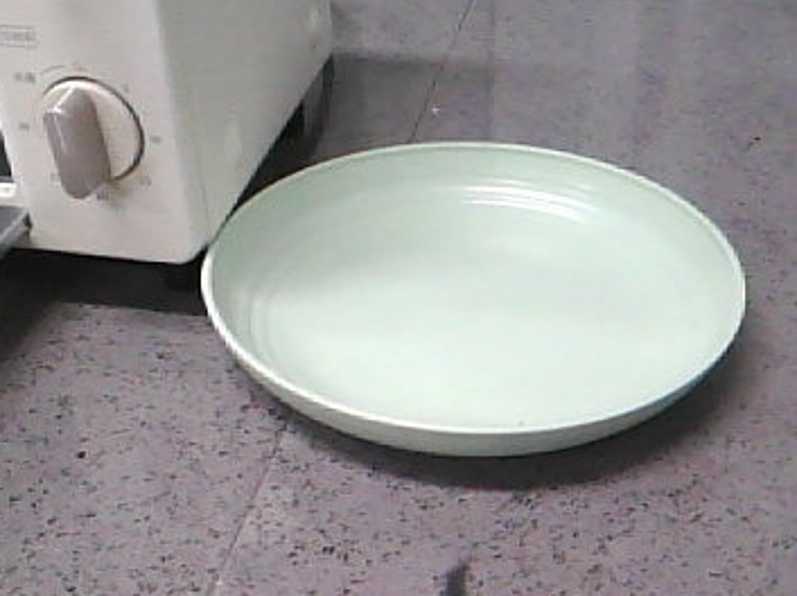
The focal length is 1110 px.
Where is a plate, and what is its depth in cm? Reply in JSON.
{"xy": [439, 299], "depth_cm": 43.2}
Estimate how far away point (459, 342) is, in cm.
40.9
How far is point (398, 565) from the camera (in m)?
0.33
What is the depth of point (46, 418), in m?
0.38
